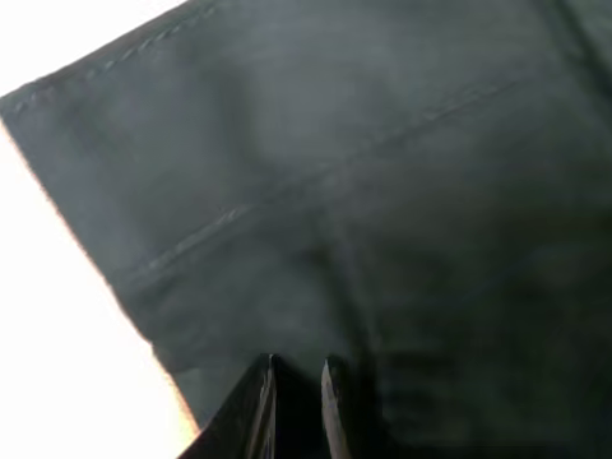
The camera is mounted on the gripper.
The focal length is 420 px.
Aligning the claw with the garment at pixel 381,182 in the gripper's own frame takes 2.0 centimetres to the right and 3.9 centimetres up.
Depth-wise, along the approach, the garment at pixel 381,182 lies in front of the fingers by 2.4 centimetres.
